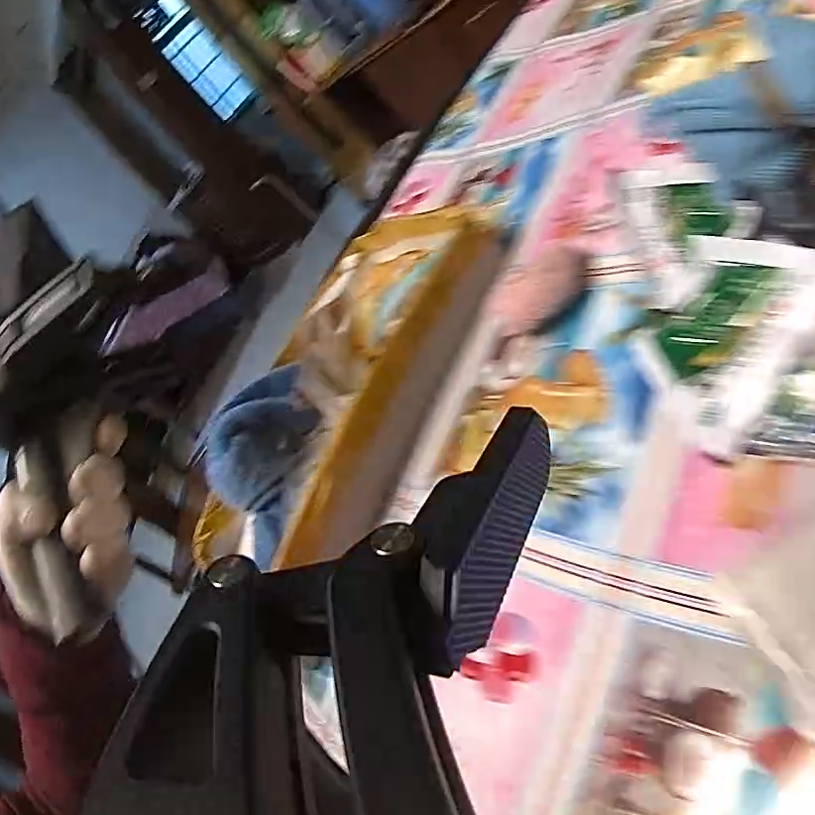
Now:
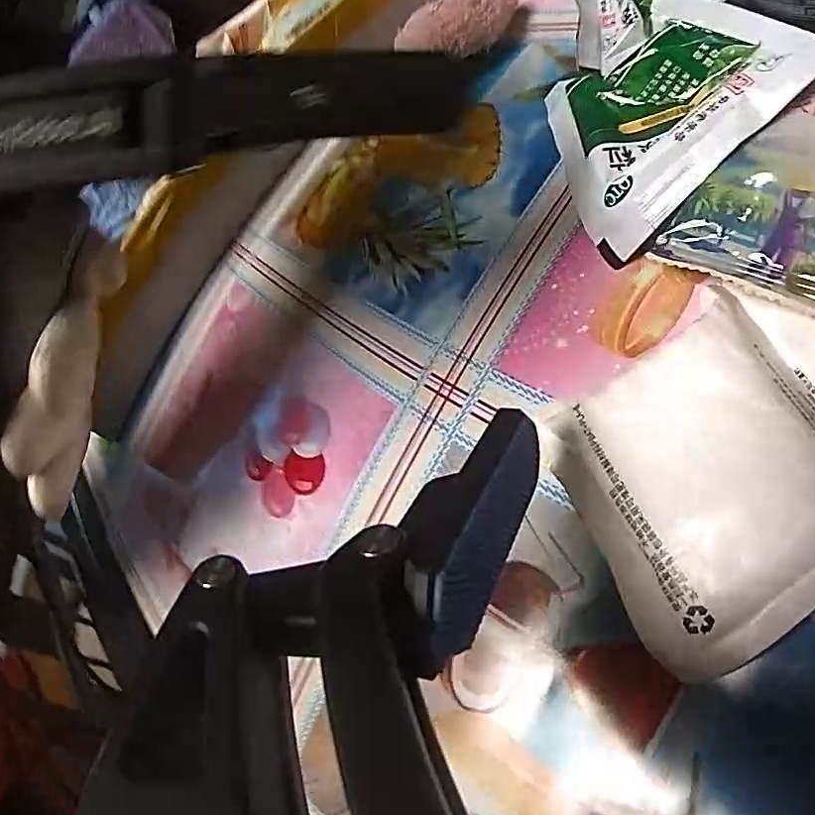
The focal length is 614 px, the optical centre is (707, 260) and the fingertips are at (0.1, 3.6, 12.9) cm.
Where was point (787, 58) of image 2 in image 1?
[810, 280]
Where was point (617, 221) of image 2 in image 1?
[717, 435]
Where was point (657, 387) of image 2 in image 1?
[781, 547]
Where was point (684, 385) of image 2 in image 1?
[797, 546]
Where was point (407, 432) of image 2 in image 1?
[598, 620]
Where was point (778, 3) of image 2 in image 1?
[788, 222]
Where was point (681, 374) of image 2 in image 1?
[793, 539]
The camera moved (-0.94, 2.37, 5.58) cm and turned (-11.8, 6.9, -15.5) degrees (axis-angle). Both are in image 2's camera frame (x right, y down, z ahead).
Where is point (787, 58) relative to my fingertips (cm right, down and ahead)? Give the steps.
Match in image 1: (810, 280)
Lens distortion: too large to triangulate
Estimated depth: about 16.0 cm
Right of the camera: about 2.2 cm
Down from the camera: about -5.5 cm
Offset = (right, down, depth) - fingertips = (2.2, -5.5, 16.0) - (0.1, 3.6, 12.9) = (2.1, -9.1, 3.1) cm
Between the fingers? no
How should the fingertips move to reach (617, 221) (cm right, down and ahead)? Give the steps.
Match in image 1: (717, 435)
Lens distortion: too large to triangulate
Estimated depth: about 16.0 cm
Right of the camera = (x - centre x) * depth / focal length = (617 - 707) * 16.0 / 614 = -2.3 cm
Down from the camera = (y - centre y) * depth / focal length = (221 - 260) * 16.0 / 614 = -1.0 cm
Offset = (right, down, depth) - fingertips = (-2.3, -1.0, 16.0) - (0.1, 3.6, 12.9) = (-2.4, -4.6, 3.1) cm
Between the fingers? no
